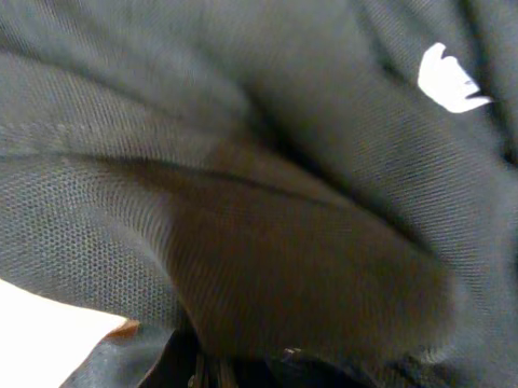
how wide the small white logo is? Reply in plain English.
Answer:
About 0.4 inches across.
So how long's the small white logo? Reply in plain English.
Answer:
Around 0.8 inches, longest side.
